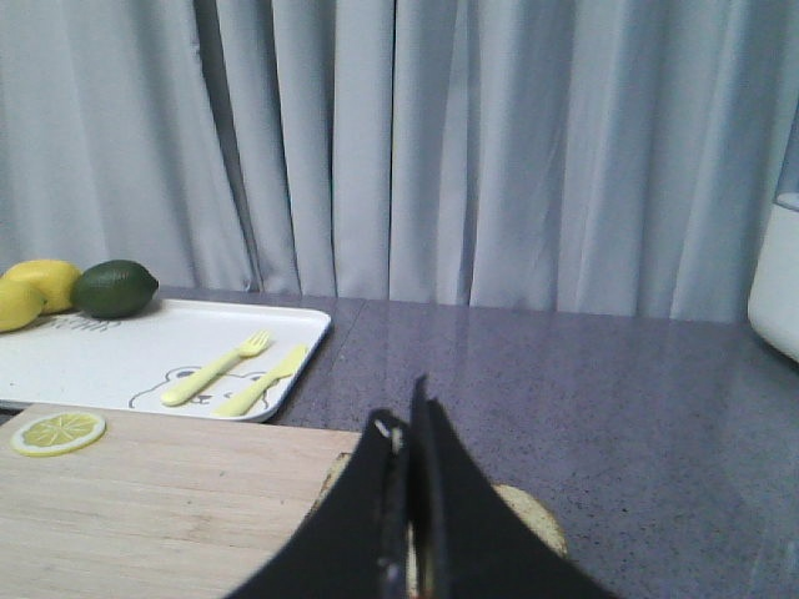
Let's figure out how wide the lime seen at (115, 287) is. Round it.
7 cm
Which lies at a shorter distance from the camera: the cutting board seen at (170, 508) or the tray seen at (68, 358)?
the cutting board
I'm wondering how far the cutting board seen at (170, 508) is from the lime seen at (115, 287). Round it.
38 cm
